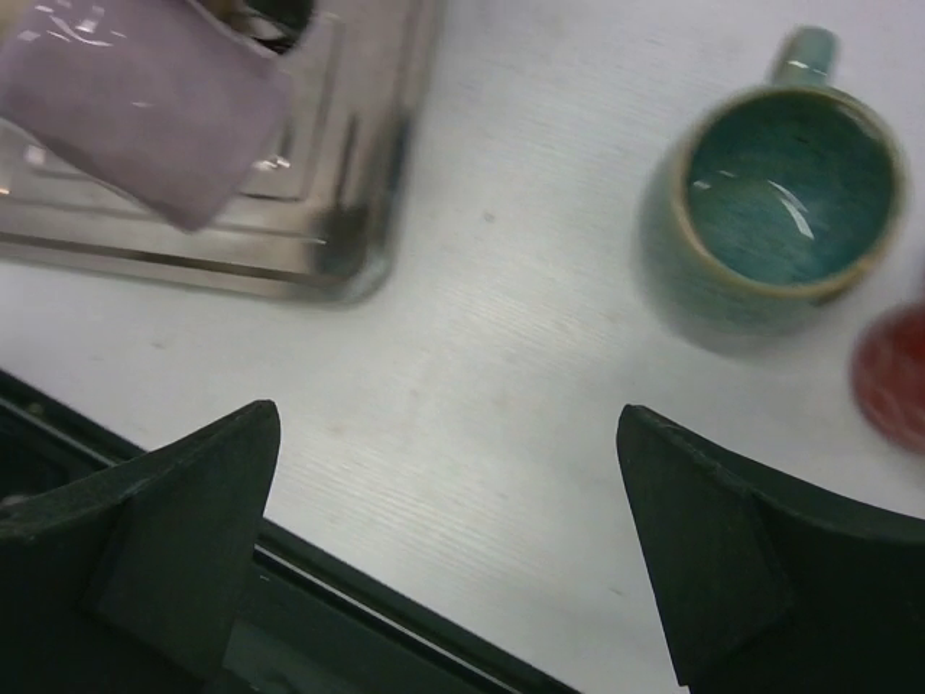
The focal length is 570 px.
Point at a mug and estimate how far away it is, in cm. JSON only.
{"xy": [772, 208], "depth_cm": 30.3}
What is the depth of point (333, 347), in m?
0.349
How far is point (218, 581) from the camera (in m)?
0.110
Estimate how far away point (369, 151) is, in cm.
35.9
